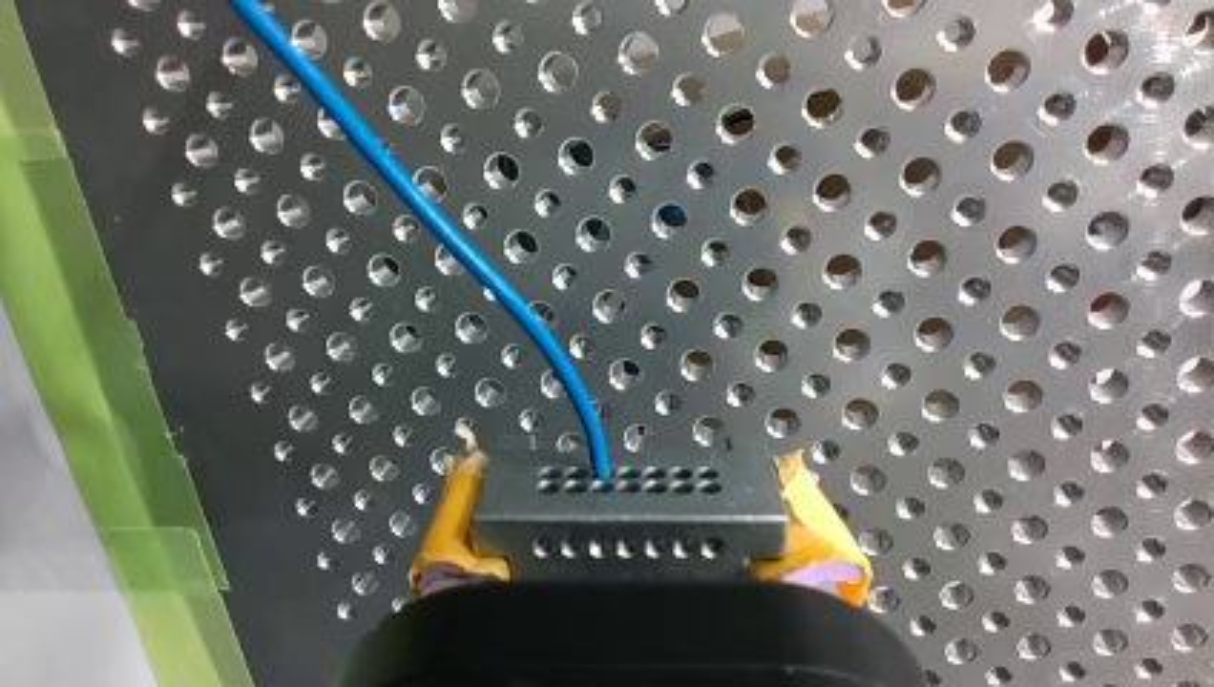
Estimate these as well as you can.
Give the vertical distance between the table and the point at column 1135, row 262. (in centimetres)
roughly 0.0 cm
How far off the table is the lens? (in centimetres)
roughly 21.5 cm
